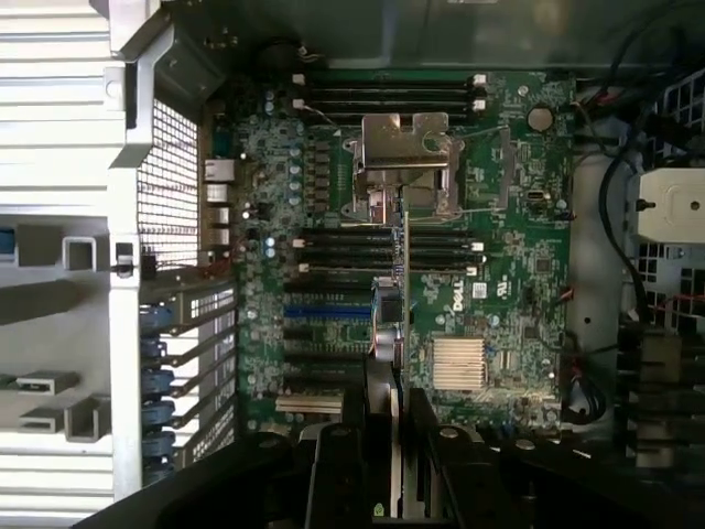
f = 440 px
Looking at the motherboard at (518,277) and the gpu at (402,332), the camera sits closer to the gpu.
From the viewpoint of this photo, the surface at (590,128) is 33.1 cm away.
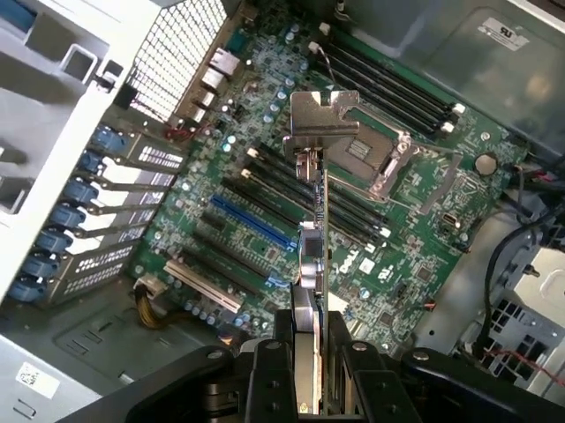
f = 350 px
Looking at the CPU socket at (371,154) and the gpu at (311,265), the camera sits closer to the gpu.
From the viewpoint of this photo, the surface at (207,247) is 35.2 cm away.
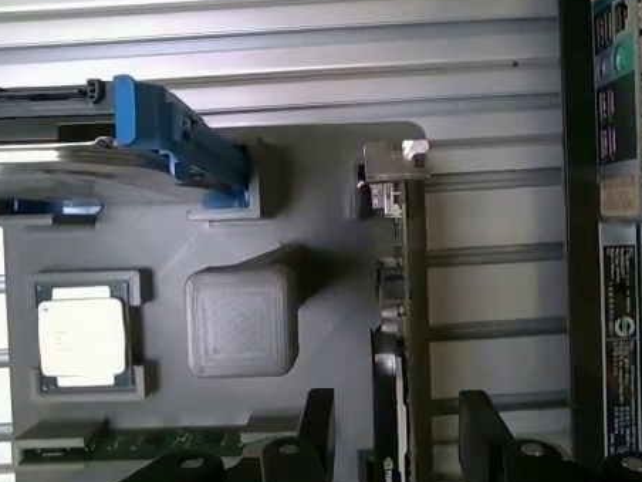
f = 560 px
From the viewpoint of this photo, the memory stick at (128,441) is 28.2 cm away.
